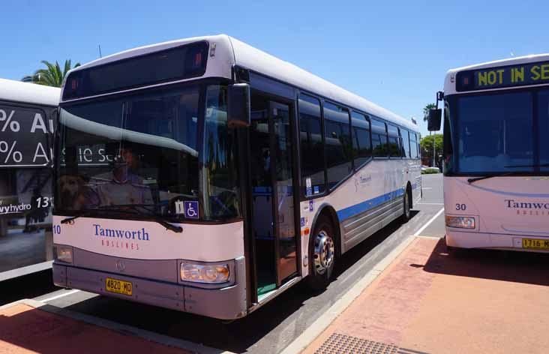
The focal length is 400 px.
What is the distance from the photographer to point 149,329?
468 cm

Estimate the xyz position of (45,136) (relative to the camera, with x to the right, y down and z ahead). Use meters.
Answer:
(-3.46, -0.61, 6.09)

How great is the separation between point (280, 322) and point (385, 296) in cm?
153

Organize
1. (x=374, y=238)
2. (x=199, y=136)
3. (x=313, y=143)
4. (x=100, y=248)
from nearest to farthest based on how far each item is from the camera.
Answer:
(x=199, y=136) → (x=100, y=248) → (x=313, y=143) → (x=374, y=238)

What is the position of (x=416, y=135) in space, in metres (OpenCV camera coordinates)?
(4.95, -1.45, 14.04)

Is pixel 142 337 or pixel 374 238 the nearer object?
pixel 142 337

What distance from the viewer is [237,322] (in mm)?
4844

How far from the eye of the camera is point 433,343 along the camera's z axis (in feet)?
13.1

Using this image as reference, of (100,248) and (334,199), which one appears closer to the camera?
(100,248)

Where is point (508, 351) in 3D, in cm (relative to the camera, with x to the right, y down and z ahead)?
(221, 165, 381)

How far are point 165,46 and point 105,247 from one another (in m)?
2.25

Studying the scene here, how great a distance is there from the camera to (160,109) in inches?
160

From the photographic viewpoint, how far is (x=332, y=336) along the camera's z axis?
4.19 m

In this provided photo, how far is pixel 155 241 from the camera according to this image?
13.3 feet

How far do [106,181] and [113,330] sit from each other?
164 cm

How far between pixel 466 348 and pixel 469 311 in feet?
3.34

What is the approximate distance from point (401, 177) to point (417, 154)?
335 centimetres

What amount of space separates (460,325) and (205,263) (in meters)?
2.89

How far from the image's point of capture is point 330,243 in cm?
607

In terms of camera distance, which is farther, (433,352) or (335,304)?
(335,304)

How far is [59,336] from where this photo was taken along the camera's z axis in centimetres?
435

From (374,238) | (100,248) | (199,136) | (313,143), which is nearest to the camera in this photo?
(199,136)

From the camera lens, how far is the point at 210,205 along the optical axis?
377 centimetres
